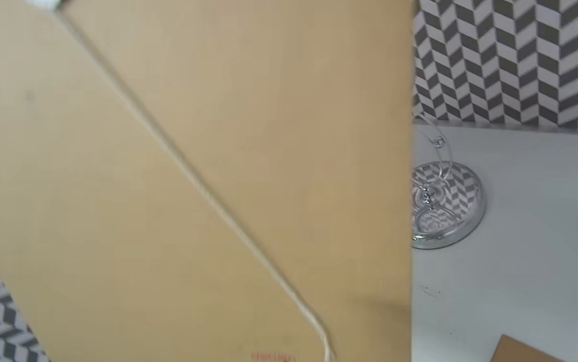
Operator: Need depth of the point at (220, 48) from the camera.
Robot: Estimated at 10.7 centimeters.
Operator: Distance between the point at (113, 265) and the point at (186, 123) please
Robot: Around 9.4 centimeters.
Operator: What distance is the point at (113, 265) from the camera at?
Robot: 17.0 centimeters from the camera.
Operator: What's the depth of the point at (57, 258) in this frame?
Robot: The camera is 18.2 centimeters from the point at (57, 258).
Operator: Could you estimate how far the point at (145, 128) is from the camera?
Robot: I'd say 13.0 centimeters.
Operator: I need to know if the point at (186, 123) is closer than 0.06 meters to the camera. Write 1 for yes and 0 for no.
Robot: 0
